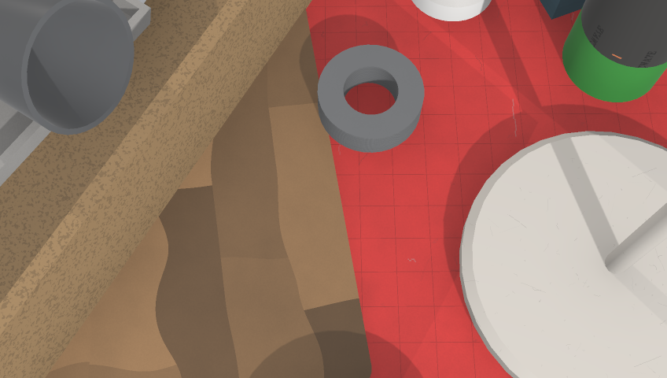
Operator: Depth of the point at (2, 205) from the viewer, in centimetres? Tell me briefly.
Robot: Somewhere near 44.1 cm.
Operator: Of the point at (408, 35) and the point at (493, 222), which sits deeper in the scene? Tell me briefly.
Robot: It's the point at (408, 35).
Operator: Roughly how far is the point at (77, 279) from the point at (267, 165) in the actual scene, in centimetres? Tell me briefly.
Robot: It comes to 12.6 cm.
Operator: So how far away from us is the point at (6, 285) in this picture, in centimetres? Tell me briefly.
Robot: 42.3 cm, roughly.
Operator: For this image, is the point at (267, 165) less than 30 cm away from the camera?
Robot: nope
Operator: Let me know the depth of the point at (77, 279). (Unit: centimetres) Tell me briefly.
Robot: About 38.4 cm from the camera.
